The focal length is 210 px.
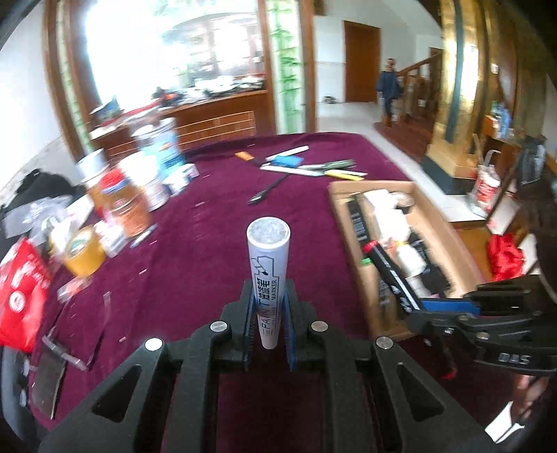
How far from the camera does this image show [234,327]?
0.259 ft

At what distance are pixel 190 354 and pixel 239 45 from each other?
4.764ft

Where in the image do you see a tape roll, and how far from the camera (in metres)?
[84,251], 0.303 metres

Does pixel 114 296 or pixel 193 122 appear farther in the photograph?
pixel 193 122

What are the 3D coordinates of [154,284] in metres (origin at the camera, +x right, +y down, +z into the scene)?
(-0.182, 0.090, 0.304)

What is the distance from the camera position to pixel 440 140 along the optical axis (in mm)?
1482

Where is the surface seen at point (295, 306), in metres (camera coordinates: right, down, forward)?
(0.013, 0.035, 0.092)

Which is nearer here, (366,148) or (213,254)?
(213,254)

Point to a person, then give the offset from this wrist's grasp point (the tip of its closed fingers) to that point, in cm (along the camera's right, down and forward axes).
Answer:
(388, 87), offset (168.6, -199.8, 202.8)

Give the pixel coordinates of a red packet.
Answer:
(17, 293)

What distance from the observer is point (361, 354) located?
0.208 feet

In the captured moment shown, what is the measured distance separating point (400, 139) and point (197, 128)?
2.571m

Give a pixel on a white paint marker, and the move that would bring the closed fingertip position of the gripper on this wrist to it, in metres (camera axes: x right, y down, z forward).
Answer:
[268,265], offset (0.001, -0.021, -0.051)

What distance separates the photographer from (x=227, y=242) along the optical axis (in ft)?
1.185

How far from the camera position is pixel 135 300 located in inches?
11.15

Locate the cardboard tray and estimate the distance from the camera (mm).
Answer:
(339, 209), 361 mm

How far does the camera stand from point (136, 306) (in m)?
0.275

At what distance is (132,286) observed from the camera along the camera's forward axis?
0.302 m

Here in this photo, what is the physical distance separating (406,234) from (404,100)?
342.2 cm

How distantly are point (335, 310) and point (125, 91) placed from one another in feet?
5.326

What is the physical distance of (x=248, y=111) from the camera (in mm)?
1098

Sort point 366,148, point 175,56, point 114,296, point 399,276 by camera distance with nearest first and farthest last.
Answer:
point 399,276 < point 114,296 < point 366,148 < point 175,56
